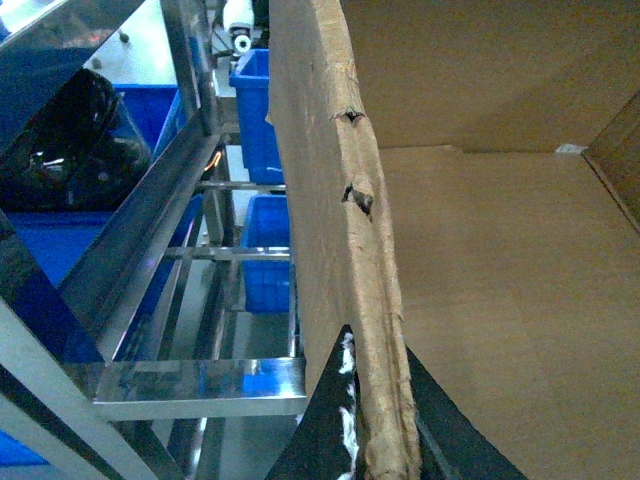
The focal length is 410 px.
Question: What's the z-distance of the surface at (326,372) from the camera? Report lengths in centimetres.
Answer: 7.5 centimetres

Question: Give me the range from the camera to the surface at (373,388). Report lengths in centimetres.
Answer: 7.3 centimetres

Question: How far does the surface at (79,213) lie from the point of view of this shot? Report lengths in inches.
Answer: 27.0 inches

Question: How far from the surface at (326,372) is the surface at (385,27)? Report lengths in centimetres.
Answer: 25.7 centimetres

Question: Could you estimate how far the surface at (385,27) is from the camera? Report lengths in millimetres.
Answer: 266 millimetres

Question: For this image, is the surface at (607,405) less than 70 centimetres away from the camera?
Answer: yep

